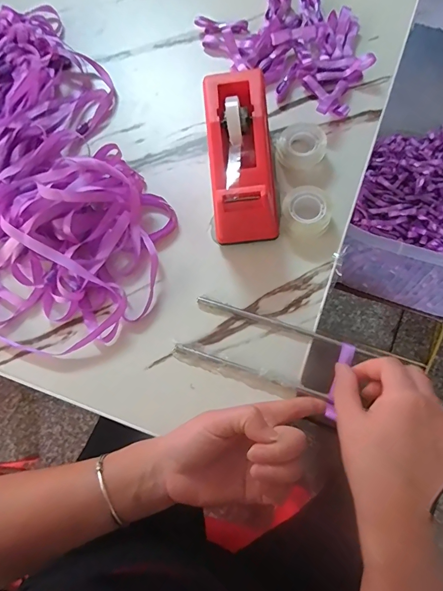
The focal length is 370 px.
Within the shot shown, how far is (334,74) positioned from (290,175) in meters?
0.140

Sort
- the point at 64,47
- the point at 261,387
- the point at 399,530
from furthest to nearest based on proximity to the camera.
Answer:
the point at 64,47 > the point at 261,387 > the point at 399,530

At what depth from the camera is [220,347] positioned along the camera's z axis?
33.8 centimetres

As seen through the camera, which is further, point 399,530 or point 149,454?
point 149,454

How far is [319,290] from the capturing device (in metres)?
0.345

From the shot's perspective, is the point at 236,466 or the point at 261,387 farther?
the point at 261,387

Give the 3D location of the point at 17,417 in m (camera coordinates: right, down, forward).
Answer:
(-0.595, 0.361, 1.100)

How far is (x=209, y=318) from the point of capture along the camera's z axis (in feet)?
1.144

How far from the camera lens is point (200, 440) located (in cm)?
26.4

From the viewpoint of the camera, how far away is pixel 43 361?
35.9cm

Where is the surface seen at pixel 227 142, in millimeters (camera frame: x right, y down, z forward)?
(6, -138, 341)

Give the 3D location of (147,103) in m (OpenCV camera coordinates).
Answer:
(-0.087, -0.227, 0.457)

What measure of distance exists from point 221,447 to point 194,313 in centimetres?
12.9

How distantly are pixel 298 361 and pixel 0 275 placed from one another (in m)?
0.312

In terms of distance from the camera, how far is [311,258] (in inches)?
14.31

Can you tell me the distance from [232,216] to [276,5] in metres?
0.324

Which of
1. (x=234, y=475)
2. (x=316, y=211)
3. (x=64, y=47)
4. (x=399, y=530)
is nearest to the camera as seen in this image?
(x=399, y=530)

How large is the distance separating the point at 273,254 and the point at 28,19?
43.6cm

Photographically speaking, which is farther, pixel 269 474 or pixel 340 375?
pixel 340 375

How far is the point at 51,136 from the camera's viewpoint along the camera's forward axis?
1.406 ft

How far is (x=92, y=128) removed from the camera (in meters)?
0.450

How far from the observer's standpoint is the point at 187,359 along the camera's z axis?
338 mm

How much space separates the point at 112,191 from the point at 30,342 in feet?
0.547
